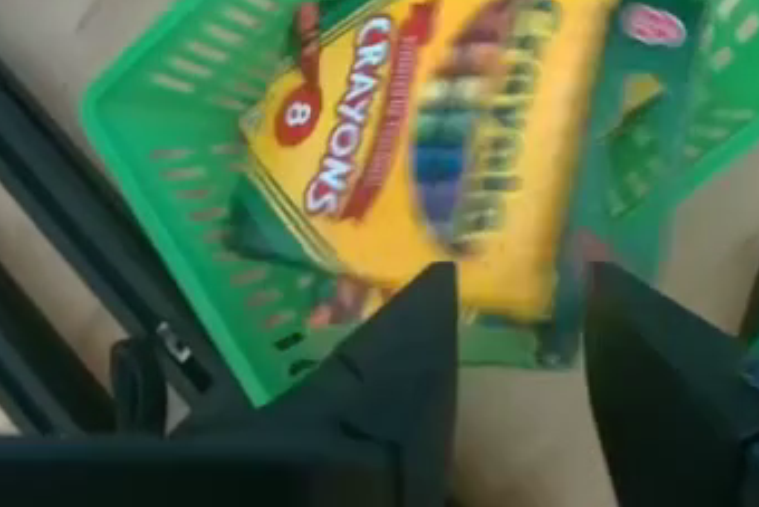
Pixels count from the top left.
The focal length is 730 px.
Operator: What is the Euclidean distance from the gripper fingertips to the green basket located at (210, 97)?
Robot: Around 14.5cm, I'd say.
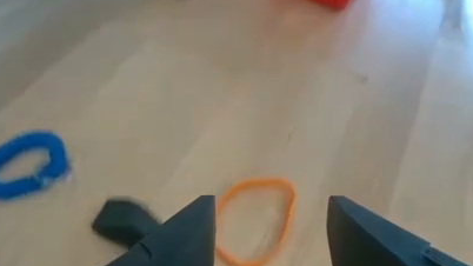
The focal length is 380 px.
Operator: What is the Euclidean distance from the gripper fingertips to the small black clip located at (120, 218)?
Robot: Around 13.9cm, I'd say.
